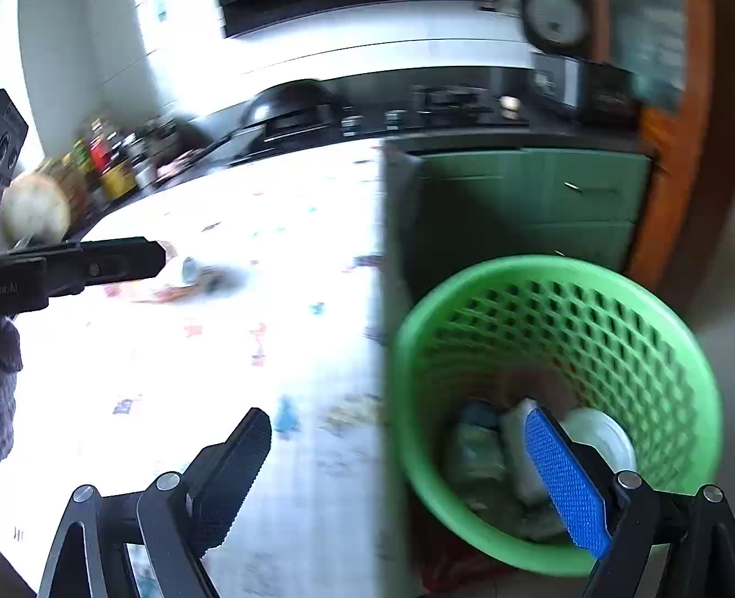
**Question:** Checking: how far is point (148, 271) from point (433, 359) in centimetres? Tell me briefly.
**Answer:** About 21.9 cm, straight-line.

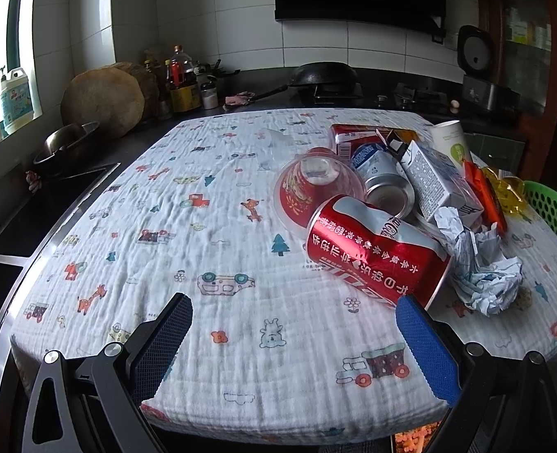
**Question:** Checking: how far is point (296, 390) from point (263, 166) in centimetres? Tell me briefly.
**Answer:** About 33.3 cm, straight-line.

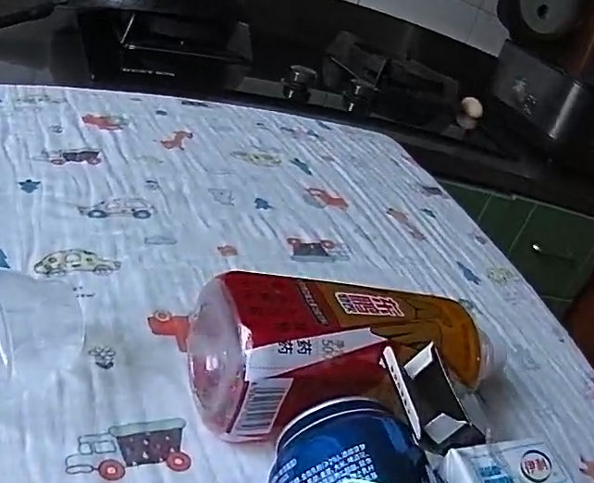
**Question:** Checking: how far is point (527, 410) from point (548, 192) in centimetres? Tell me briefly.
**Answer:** About 71.5 cm, straight-line.

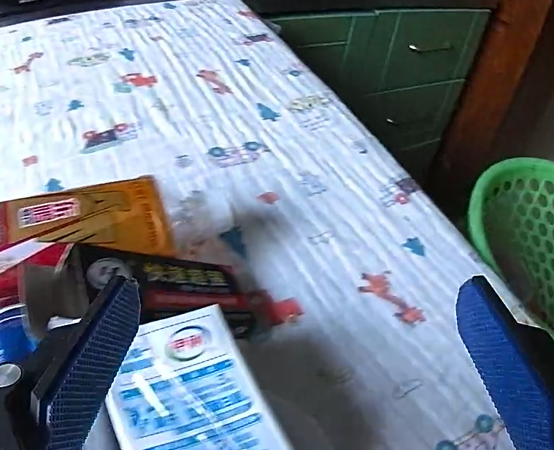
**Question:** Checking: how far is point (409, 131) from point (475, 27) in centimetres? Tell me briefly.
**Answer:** About 32.2 cm, straight-line.

